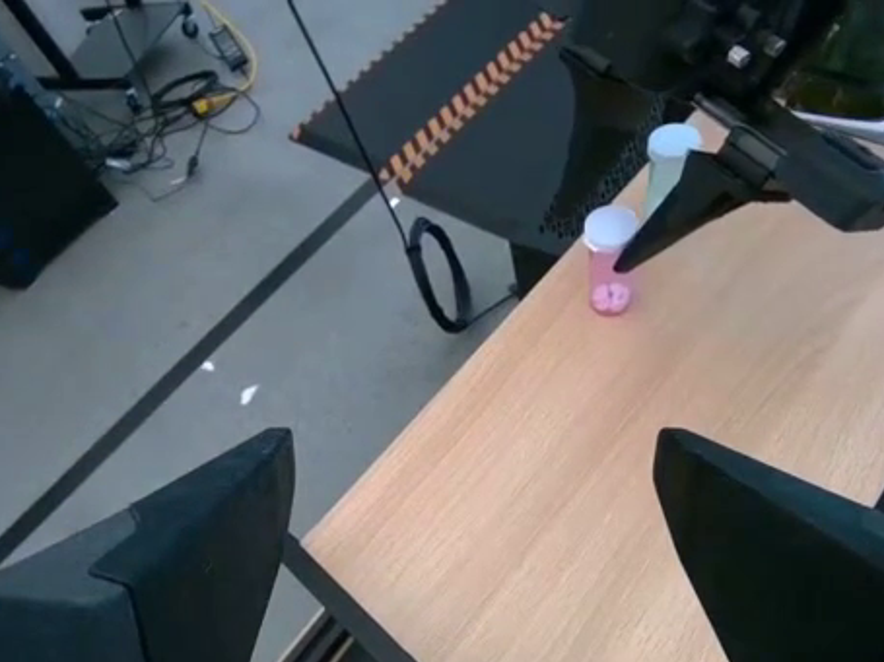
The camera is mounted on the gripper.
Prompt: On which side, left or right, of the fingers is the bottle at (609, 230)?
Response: right

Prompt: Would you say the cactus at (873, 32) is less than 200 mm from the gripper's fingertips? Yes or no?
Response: No.

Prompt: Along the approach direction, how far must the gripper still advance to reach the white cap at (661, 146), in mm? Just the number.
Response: 249

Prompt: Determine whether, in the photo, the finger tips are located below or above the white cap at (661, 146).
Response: Below.

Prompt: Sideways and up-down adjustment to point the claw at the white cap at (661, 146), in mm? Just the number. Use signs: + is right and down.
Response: 114, -46

